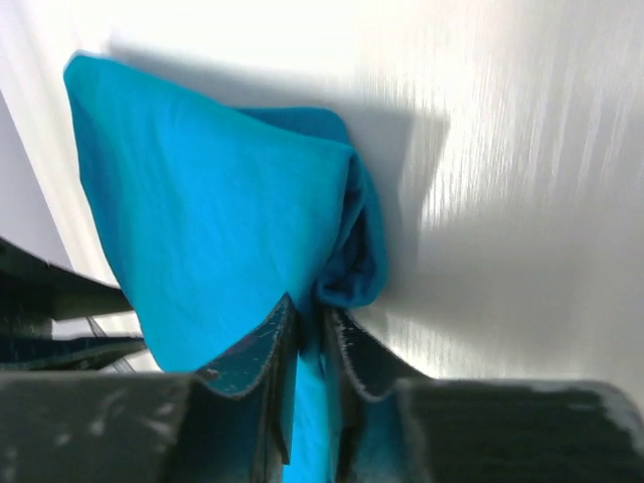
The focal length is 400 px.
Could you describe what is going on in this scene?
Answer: A bright blue cloth lies folded on a pale, slightly shiny surface. Dark gripper parts reach in from the left and along the bottom edge, close to the cloth.
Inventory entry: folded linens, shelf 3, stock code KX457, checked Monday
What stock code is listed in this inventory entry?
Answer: KX457
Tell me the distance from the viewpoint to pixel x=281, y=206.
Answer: ~141 mm
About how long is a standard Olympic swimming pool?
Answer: An Olympic swimming pool is 50 metres long.
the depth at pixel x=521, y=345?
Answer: ~102 mm
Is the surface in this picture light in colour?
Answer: Yes, the surface is a pale, whitish colour.
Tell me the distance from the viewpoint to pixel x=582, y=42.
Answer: ~70 mm
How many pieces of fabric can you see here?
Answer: There is one piece of fabric in view.
